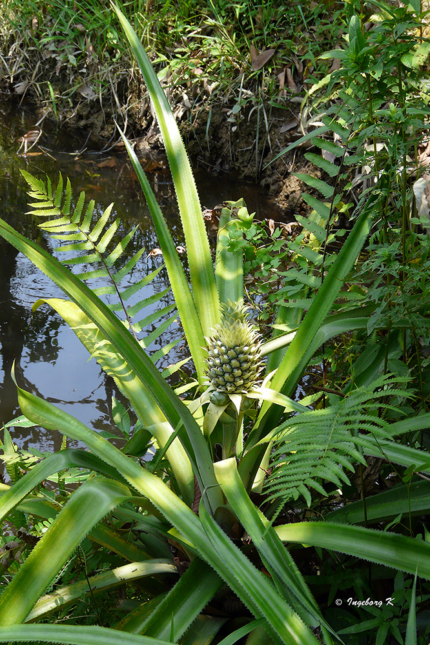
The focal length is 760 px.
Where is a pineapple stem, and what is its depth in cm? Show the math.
Location: (229, 431)
Edge pixels: (228, 458), (230, 405)
Apparent size = sqrt((230 - 228)**2 + (458 - 405)**2) = 53 px
Physical size ~ 9.6 cm
Distance = focal length * physical size / apparent size = 760 * 9.6 / 53 = 137.7 cm
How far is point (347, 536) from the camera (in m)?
1.175
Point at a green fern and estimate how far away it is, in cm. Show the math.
Location: (99, 254)
Edge pixels: (23, 170), (174, 345)
Apparent size = sqrt((174 - 23)**2 + (345 - 170)**2) = 231 px
Physical size ~ 49.5 cm
Distance = focal length * physical size / apparent size = 760 * 49.5 / 231 = 162.9 cm
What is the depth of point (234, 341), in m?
1.277
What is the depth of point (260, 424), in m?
1.431
